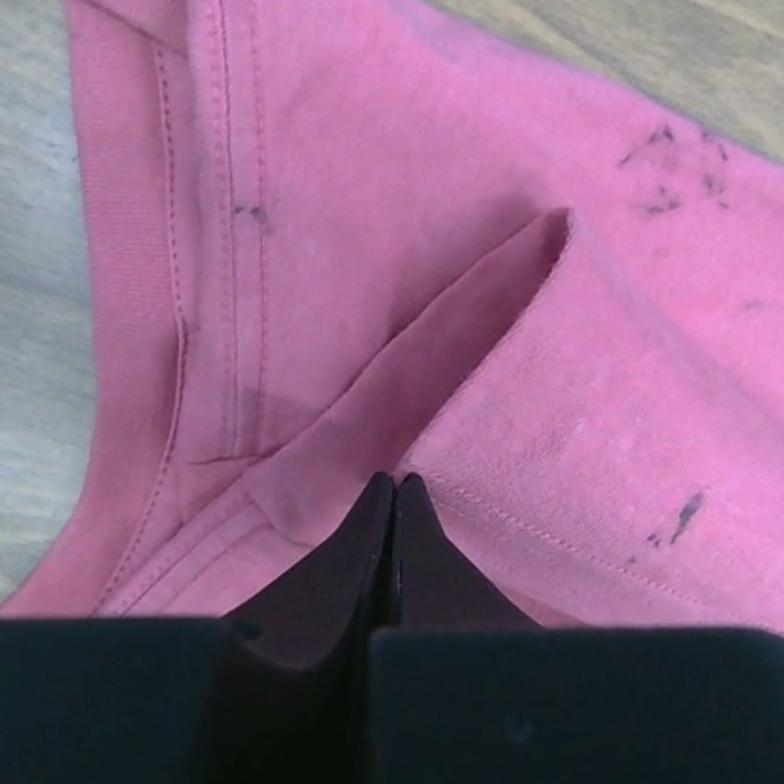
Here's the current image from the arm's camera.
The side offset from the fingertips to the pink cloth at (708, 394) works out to 0.076 meters right.
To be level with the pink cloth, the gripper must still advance 0.035 meters.
